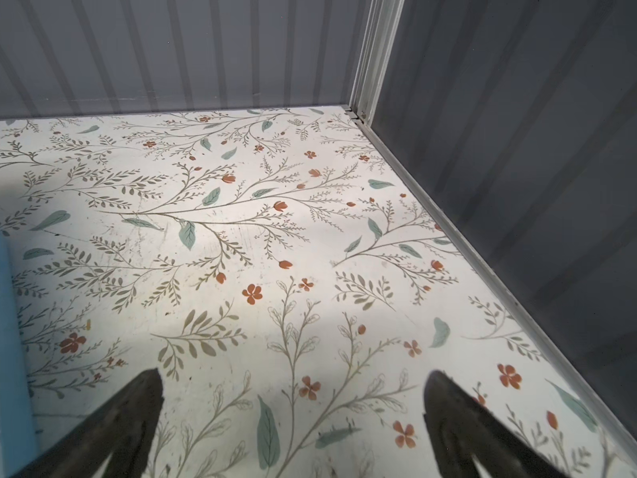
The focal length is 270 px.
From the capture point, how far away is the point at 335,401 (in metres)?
0.178

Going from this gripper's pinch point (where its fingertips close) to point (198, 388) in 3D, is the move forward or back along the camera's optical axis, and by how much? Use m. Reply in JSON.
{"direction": "forward", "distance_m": 0.074}

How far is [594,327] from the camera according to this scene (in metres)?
0.254

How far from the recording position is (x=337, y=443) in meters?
0.164

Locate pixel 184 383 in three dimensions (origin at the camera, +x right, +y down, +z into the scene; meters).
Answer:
(-0.088, 0.088, 0.169)

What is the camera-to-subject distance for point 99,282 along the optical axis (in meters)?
0.202

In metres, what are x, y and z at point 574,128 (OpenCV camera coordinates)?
(0.212, -0.087, 0.244)

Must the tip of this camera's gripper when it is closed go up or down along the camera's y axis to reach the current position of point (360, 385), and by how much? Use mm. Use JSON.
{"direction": "down", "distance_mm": 44}

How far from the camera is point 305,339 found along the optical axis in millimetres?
201

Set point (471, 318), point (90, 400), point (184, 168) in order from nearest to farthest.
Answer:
point (90, 400) → point (471, 318) → point (184, 168)

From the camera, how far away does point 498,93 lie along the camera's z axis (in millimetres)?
297

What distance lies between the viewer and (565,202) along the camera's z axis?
0.258 meters

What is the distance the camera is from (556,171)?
26.0 centimetres

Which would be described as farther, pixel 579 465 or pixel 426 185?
pixel 426 185

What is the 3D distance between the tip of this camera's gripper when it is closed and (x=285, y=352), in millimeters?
103

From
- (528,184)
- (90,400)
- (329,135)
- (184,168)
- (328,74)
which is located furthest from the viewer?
(328,74)

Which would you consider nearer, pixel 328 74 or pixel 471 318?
pixel 471 318

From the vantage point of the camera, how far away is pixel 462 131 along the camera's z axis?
344 mm

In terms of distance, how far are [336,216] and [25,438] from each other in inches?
10.52

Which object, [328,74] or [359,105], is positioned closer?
[328,74]

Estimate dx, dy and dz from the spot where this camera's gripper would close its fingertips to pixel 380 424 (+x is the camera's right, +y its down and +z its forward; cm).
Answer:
(4.8, 6.0, 8.0)

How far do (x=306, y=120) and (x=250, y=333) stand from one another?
1.097ft

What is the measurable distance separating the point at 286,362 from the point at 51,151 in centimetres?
36.9

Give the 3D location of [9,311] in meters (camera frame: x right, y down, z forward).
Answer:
(-0.217, 0.048, 0.168)

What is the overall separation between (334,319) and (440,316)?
0.089m

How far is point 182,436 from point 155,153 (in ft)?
0.976
